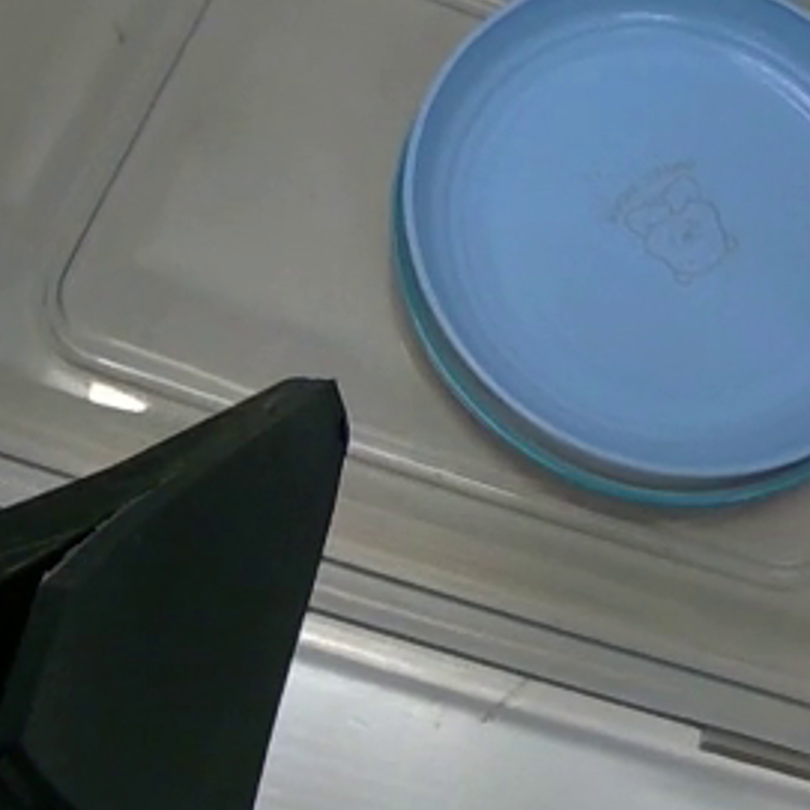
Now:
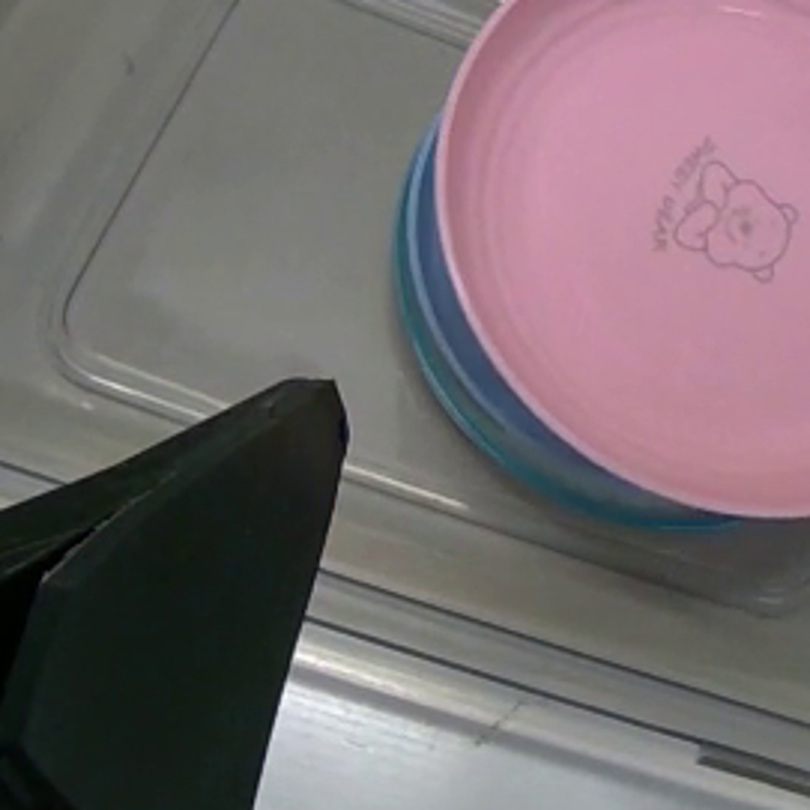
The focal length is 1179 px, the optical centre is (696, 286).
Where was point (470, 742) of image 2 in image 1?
[476, 720]
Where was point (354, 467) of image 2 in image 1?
[355, 449]
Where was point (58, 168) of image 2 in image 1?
[50, 142]
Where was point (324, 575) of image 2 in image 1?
[326, 566]
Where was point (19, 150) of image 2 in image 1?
[10, 125]
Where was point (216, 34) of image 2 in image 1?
[209, 1]
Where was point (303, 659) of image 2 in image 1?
[307, 640]
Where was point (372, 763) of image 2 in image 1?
[377, 741]
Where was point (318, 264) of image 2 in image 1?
[316, 236]
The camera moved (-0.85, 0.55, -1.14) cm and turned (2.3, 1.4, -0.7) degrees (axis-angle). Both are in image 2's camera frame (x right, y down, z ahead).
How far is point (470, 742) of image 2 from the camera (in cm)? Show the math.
Same point in image 1: (476, 720)
Lens distortion: small
With the camera's turn undone = (476, 720) rotated by (-2.3, -1.4, 0.7) degrees = (437, 774)
Shift in x = 437 − 470 = -33 px
Pixels from centre = 437 − 696 = -259 px
Depth = (focal length × move right − pixels from centre × move ahead) / shift = (1179 × (-0.85) − (-259) × (-1.14)) / (-33) = (-1002.15 − 295.26) / (-33) = -1297.41 / (-33) = 39.3 cm
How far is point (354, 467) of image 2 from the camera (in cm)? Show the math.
Same point in image 1: (355, 449)
Lens distortion: small
With the camera's turn undone = (355, 449) rotated by (-2.3, -1.4, 0.7) degrees = (319, 495)
Shift in x = 319 − 354 = -35 px
Pixels from centre = 319 − 696 = -377 px
Depth = (focal length × move right − pixels from centre × move ahead) / shift = (1179 × (-0.85) − (-377) × (-1.14)) / (-35) = (-1002.15 − 429.78) / (-35) = -1431.93 / (-35) = 40.9 cm
